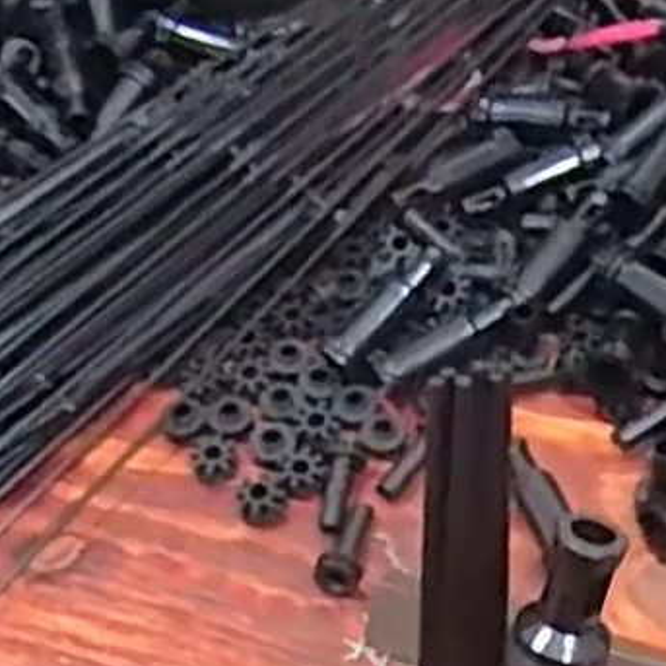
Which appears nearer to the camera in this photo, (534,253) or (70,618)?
(70,618)

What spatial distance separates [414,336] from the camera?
0.595 meters

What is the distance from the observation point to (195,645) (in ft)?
1.694

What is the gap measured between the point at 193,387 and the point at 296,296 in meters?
0.063

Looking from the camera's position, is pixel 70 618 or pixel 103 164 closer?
pixel 70 618

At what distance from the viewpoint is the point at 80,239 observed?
23.69 inches

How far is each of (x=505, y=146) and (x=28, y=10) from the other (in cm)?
26.5

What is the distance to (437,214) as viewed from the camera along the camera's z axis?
636 mm

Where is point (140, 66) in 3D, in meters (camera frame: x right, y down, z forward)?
(-0.095, -0.132, 0.696)

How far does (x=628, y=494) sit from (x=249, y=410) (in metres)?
0.159

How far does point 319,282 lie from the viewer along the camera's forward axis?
2.014 ft

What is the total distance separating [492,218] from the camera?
0.630m

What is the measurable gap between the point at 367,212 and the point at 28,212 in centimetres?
14.9

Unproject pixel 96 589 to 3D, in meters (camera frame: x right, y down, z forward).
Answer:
(-0.091, 0.099, 0.534)

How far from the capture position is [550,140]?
0.647m

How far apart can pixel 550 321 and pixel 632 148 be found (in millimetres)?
99

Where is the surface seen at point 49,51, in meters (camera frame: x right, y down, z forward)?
(-0.141, -0.140, 0.703)

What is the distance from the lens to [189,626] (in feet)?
1.709

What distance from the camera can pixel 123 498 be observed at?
0.559 meters

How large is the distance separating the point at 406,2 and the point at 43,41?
0.184m

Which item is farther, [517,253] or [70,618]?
[517,253]
